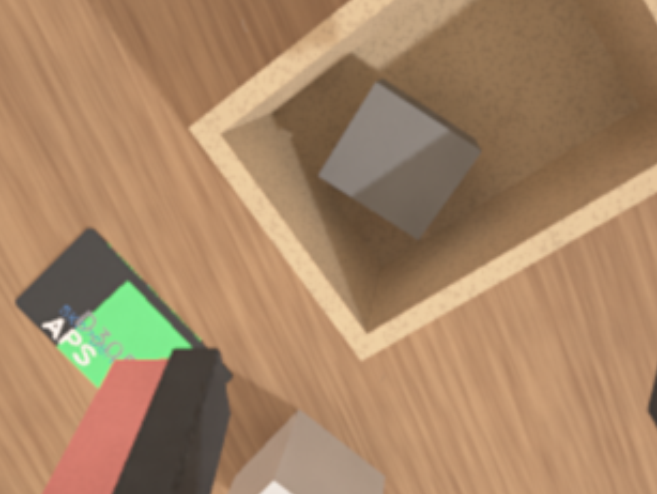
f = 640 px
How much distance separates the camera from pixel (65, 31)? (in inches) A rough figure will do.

9 in

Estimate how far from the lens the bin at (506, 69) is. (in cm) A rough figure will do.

21 cm

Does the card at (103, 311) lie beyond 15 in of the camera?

no

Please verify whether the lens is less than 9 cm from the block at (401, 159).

no

